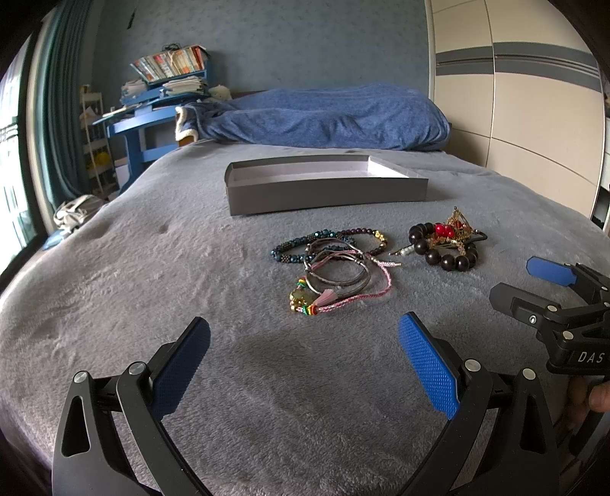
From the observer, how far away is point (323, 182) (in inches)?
10.67

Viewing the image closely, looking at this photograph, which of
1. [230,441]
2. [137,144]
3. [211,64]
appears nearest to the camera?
[230,441]

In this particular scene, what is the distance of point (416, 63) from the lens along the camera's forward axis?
1.430m

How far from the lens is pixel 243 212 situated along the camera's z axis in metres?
0.266

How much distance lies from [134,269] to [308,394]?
18.4 centimetres

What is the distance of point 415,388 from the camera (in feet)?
0.296

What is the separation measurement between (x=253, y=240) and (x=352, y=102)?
1193 millimetres

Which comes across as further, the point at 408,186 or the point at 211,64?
the point at 211,64

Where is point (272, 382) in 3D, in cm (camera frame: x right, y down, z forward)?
(-1.6, 6.2, 10.0)

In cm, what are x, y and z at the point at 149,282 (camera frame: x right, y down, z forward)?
(-12.6, 2.5, 15.9)

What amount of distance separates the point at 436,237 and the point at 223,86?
1.842m

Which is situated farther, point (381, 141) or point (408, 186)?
point (381, 141)

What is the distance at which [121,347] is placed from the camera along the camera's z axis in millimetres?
103

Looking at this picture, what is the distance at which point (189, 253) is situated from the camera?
0.657 ft

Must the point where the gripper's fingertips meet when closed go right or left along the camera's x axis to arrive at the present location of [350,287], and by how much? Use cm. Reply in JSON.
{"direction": "right", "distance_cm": 3.3}

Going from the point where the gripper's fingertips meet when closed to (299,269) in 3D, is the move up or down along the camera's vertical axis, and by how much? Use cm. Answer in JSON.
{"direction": "up", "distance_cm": 2.1}

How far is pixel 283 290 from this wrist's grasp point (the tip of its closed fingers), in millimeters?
34

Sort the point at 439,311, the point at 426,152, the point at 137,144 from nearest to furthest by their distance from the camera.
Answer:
the point at 439,311 → the point at 426,152 → the point at 137,144

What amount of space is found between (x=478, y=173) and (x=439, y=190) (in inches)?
18.60

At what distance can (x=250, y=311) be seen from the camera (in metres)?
0.140

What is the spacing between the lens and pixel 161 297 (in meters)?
0.146

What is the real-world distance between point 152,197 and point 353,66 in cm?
191.6

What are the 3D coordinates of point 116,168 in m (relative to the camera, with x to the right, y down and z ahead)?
(-1.578, -0.704, 1.401)

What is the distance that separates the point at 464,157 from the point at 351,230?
1.845m

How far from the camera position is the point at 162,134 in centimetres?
153.0

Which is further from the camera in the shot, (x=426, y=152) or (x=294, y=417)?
(x=426, y=152)

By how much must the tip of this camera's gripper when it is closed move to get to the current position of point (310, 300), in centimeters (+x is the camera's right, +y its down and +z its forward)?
(0.3, -0.4, 1.7)
